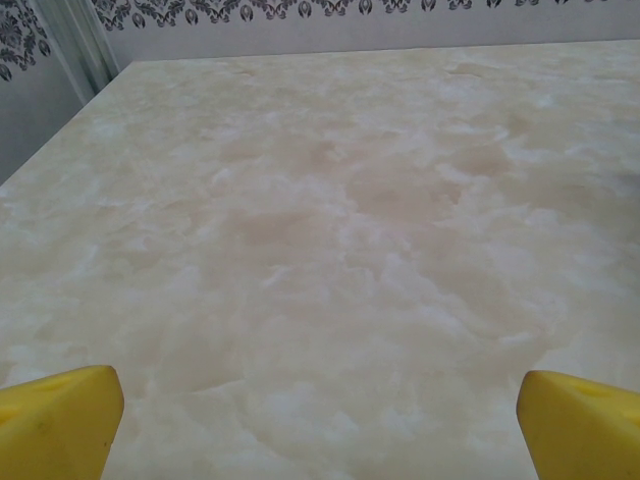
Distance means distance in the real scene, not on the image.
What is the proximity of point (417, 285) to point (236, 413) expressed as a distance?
10.3 centimetres

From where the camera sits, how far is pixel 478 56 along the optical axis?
386 millimetres

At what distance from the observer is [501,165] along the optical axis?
0.26 m

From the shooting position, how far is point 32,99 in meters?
0.39

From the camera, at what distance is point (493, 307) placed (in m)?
0.19

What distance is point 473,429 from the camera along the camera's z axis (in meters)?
0.15

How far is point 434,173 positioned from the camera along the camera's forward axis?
264 millimetres

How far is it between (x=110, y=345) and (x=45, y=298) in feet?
0.19

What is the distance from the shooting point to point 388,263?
0.21m

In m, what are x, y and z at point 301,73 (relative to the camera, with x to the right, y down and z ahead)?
(-0.018, -0.163, 0.393)

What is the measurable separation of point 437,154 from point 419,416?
0.18 metres

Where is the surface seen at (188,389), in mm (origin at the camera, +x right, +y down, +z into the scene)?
(-57, 65, 172)

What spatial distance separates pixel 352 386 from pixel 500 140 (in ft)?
0.69

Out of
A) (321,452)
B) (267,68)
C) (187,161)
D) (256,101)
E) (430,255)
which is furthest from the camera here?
(267,68)

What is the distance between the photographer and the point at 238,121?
1.100 ft

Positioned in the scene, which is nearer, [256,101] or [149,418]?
[149,418]

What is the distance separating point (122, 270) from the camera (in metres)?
0.23

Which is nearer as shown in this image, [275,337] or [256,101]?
[275,337]

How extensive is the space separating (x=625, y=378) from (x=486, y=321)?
5.5cm

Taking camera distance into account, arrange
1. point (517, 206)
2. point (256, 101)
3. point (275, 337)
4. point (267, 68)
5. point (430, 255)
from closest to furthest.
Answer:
point (275, 337), point (430, 255), point (517, 206), point (256, 101), point (267, 68)

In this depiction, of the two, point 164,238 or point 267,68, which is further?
point 267,68

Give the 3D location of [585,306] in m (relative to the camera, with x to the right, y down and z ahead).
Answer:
(0.123, 0.031, 0.185)

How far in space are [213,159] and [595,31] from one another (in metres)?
0.38
